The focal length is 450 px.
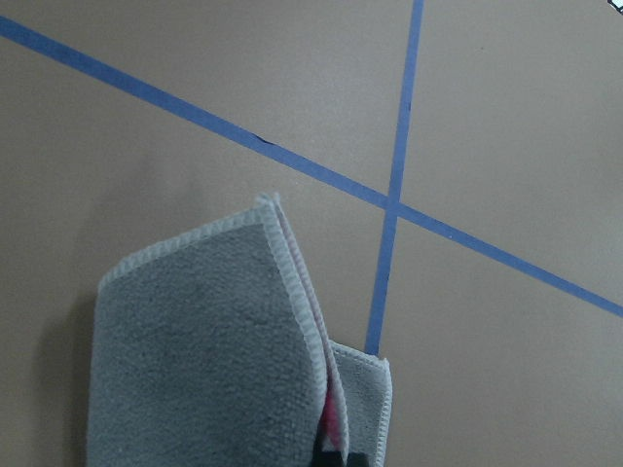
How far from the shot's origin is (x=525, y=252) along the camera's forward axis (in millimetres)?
357

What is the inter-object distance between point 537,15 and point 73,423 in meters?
0.521

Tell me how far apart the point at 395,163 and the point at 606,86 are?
34.1 centimetres

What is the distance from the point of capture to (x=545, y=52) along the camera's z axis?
0.446 meters

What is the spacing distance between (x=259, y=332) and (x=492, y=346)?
0.198 m

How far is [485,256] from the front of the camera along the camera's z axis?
333mm

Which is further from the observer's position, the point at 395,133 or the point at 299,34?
the point at 395,133

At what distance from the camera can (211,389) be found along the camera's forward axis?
18.1 centimetres

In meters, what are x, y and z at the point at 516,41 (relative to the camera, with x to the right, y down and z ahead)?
(0.193, -0.183, 0.425)

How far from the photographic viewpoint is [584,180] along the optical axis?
42.4 cm

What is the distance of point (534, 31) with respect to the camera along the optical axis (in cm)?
44.6

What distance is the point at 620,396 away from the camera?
37.3 centimetres

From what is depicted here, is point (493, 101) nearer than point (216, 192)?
No

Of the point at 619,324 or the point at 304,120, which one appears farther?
the point at 619,324

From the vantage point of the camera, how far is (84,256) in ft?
0.672

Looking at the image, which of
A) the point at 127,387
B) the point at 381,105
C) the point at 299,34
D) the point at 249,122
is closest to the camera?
the point at 127,387

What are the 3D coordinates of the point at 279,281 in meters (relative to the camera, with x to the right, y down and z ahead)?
(-0.014, 0.020, 0.195)

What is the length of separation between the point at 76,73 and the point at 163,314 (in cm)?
12.9

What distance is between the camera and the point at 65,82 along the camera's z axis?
21.9 centimetres

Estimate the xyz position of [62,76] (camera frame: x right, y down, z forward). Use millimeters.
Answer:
(-121, -77, 219)

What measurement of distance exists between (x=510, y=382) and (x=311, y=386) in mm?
198

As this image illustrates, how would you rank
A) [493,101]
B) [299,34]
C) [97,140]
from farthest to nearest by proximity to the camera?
[493,101] > [299,34] > [97,140]

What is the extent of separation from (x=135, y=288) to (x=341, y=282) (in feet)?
0.388
